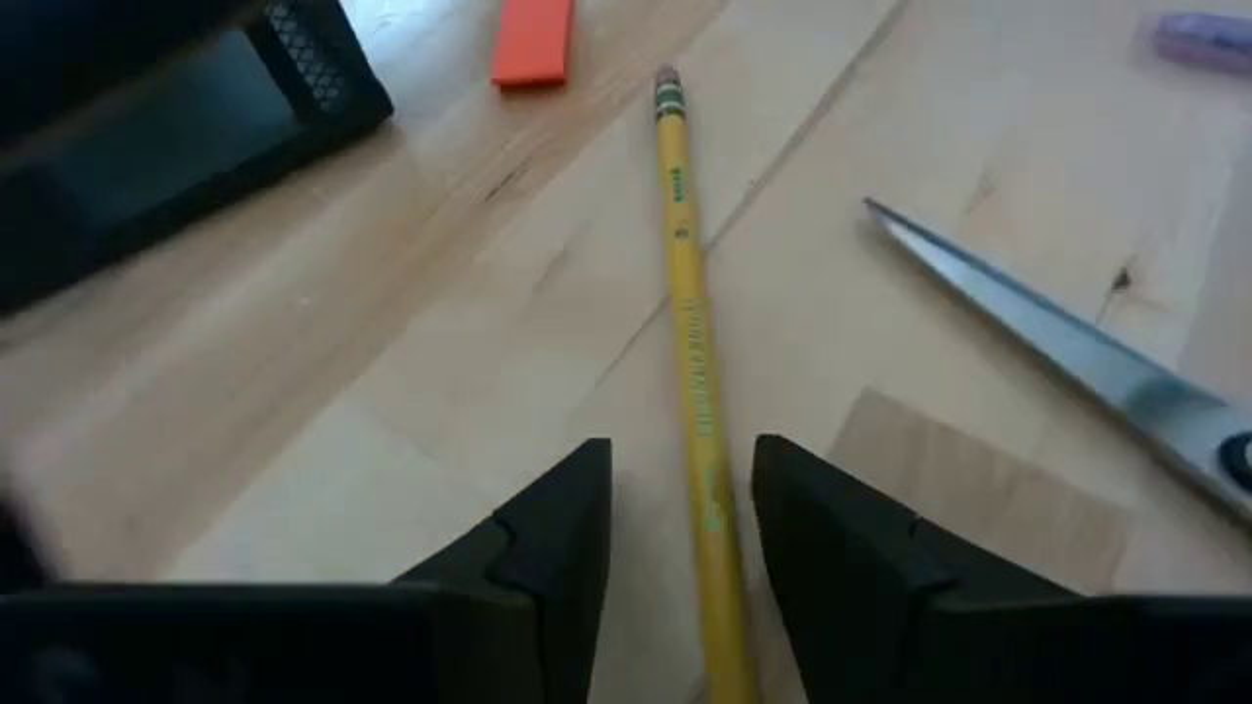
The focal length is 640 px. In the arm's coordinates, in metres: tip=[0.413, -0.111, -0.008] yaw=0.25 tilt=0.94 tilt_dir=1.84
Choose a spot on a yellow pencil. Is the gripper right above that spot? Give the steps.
Yellow pencil: pixel (685, 352)
Spot straight below the gripper: (688, 468)
Gap right in the image: about 0.001 m
Gap up in the image: about 0.023 m
Image right, in the arm's axes = (cos(yaw), sin(yaw)) = (cos(0.25), sin(0.25)) = (0.969, 0.247)
Image up, in the arm's axes = (-sin(yaw), cos(yaw)) = (-0.247, 0.969)
Move = gap right * image right + gap up * image up = 0.001 * (0.969, 0.247) + 0.023 * (-0.247, 0.969) = (-0.005, 0.023) m
New position = tip + move = (0.413, -0.111) + (-0.005, 0.023) = (0.408, -0.088) m
Distance to move = sqrt((-0.005)^2 + 0.023^2) = 0.024 m
Lined up (within 0.02 m)? 0.024 >= 0.02, so no
